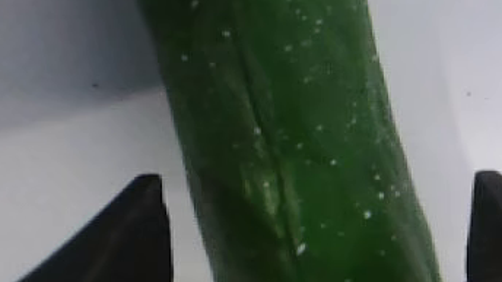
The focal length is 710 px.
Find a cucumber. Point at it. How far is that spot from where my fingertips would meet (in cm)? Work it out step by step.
Where the fingertips would meet: at (317, 221), depth: about 12.1 cm
Cucumber: at (272, 111), depth: about 11.5 cm
Forward = object depth - fingertip depth = 11.5 - 12.1 = -0.6 cm
Right of the fingertips: about -0.7 cm
Down from the fingertips: about -1.9 cm
Total distance = sqrt(forward^2 + right^2 + down^2) = sqrt((-0.6)^2 + (-0.7)^2 + (-1.9)^2) = 2.1 cm
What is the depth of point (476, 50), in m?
0.18
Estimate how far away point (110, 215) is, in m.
0.10
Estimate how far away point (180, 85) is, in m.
0.12
